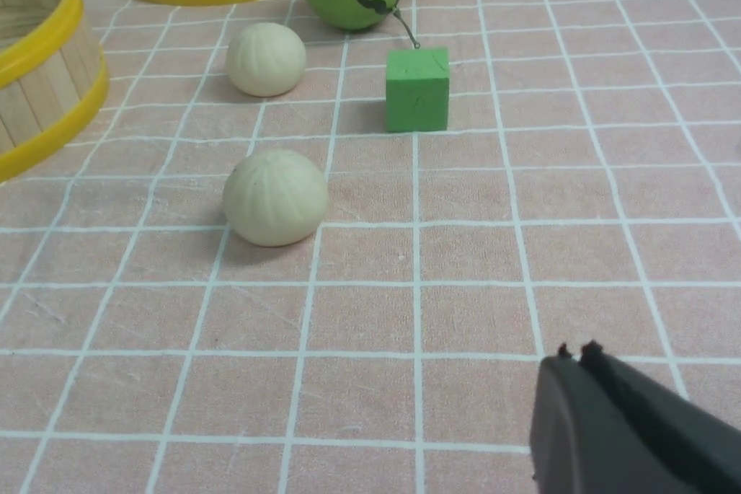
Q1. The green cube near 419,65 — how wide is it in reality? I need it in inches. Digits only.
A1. 1.4

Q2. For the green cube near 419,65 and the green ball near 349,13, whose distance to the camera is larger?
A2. green ball

